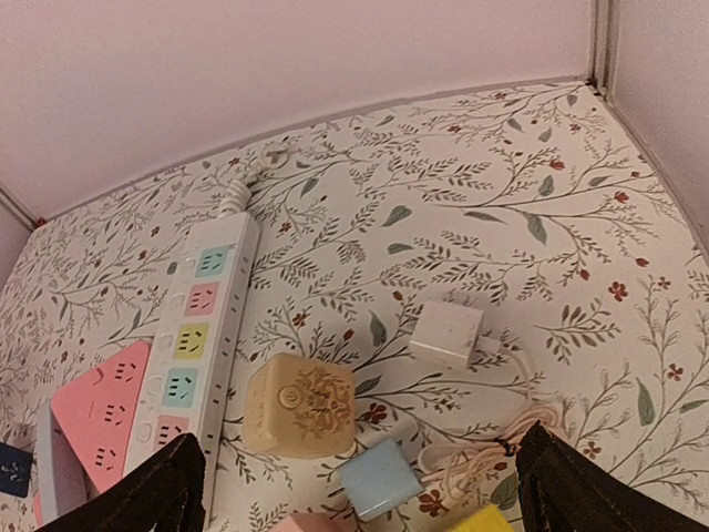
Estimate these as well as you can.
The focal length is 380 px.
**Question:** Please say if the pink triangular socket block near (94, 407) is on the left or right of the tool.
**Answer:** Left

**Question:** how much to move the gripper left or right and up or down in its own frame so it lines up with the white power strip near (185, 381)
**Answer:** Left 13.9cm / down 11.5cm

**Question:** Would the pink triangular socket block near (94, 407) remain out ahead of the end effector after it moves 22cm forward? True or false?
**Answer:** False

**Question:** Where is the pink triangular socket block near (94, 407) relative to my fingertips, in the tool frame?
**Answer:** Left 24.2cm / down 14.8cm / forward 13.0cm

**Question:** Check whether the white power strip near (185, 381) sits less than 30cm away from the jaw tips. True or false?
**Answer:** True

